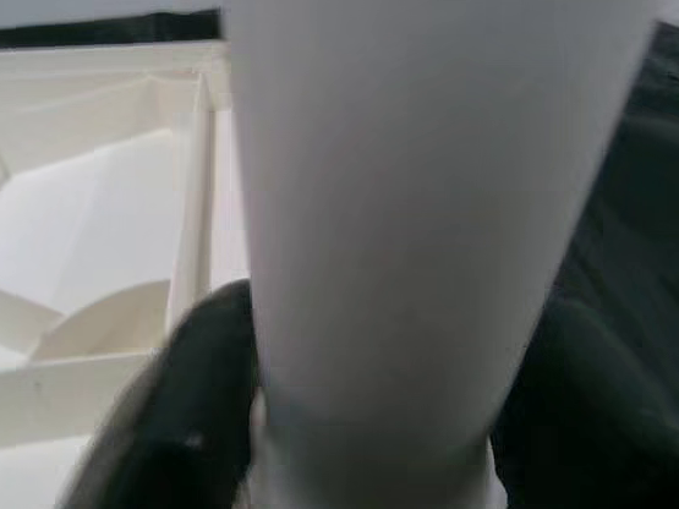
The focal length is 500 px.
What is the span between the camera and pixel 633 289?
192mm

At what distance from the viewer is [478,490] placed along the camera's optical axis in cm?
7.0

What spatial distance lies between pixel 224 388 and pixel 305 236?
0.076ft

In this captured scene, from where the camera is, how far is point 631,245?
0.704ft

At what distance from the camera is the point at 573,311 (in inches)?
2.59

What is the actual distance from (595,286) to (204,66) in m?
0.235

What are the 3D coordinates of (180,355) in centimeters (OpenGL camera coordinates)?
(-2.0, -1.3, -6.3)

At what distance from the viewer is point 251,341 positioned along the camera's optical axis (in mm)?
68

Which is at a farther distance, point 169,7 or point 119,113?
point 169,7

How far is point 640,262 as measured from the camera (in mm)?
205

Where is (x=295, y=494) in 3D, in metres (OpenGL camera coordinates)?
(-0.006, -0.034, -0.070)

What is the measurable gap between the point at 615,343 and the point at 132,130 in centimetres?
28.1

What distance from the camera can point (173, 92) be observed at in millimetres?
287

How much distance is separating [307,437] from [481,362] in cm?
2.4

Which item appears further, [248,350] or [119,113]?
[119,113]

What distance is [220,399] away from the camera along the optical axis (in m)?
0.059

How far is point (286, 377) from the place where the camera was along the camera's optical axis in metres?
0.060

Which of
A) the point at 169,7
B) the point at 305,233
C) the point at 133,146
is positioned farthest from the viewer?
the point at 169,7

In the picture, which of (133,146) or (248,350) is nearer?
(248,350)

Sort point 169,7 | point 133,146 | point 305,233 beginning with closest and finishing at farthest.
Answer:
point 305,233
point 133,146
point 169,7

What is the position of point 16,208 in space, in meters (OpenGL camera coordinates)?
(-0.159, 0.023, -0.239)
